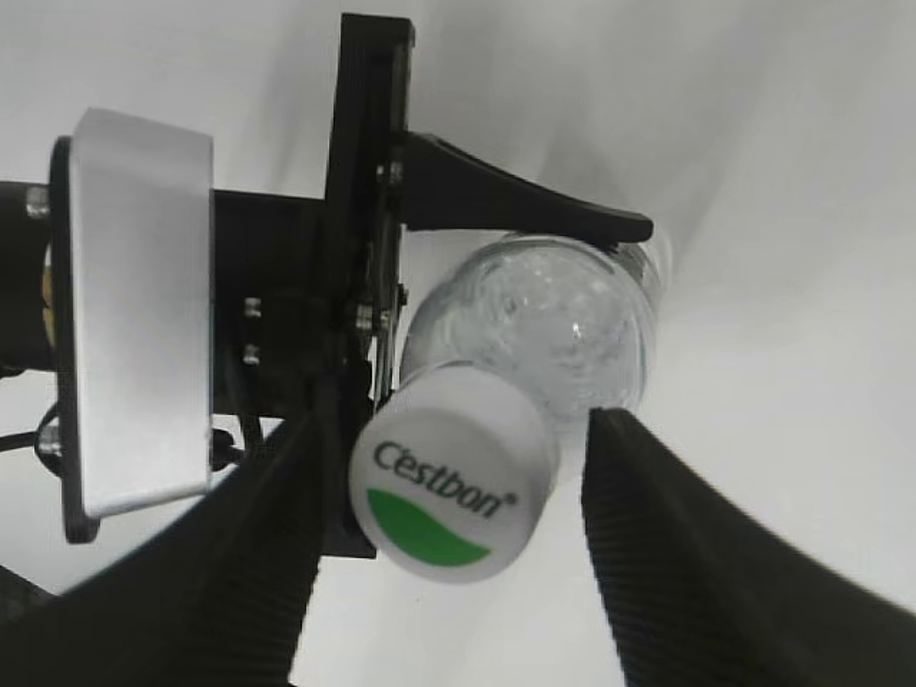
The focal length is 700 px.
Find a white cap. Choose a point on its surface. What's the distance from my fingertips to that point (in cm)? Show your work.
Where the fingertips would meet: at (454, 465), depth: about 12.1 cm
White cap: at (452, 468), depth: about 11.6 cm
Forward = object depth - fingertip depth = 11.6 - 12.1 = -0.5 cm
Right of the fingertips: about 0.0 cm
Down from the fingertips: about 0.0 cm
Straight-line distance = sqrt(forward^2 + right^2 + down^2) = sqrt((-0.5)^2 + 0.0^2 + 0.0^2) = 0.5 cm
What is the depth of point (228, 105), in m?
0.35
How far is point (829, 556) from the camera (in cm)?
28.3
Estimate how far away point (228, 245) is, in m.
0.20
